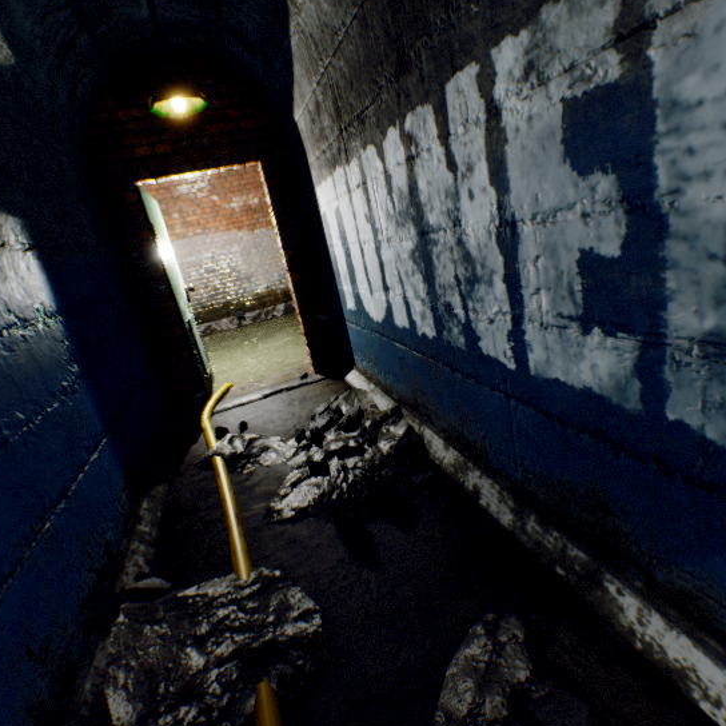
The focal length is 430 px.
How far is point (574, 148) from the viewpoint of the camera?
1.04 m

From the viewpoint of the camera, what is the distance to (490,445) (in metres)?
1.93

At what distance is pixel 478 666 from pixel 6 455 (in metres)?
1.60

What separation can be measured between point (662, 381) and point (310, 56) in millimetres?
2640

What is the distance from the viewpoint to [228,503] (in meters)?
2.41

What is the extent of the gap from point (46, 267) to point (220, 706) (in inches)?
80.5

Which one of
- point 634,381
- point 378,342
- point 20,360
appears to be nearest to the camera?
point 634,381

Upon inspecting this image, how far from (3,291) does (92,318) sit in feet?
3.17

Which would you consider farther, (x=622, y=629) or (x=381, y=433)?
(x=381, y=433)

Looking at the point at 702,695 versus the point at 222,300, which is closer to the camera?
the point at 702,695

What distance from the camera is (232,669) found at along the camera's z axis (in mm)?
1408

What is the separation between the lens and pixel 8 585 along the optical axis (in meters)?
1.23

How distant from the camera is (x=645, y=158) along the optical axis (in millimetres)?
887

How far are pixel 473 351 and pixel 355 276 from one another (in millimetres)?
1524

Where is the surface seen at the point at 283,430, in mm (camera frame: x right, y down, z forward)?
(-617, 519, 3349)

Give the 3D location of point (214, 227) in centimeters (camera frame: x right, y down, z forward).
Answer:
(-289, -264, 820)

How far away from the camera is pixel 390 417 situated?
2.91m

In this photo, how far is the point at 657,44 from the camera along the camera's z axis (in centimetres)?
80

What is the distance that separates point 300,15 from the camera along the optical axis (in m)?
2.33

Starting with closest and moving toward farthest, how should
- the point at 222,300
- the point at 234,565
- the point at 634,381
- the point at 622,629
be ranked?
the point at 634,381 → the point at 622,629 → the point at 234,565 → the point at 222,300

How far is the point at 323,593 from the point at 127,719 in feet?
2.35

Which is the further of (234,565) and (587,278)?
(234,565)

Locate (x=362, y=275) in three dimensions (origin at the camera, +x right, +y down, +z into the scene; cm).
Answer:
(0, -62, 297)
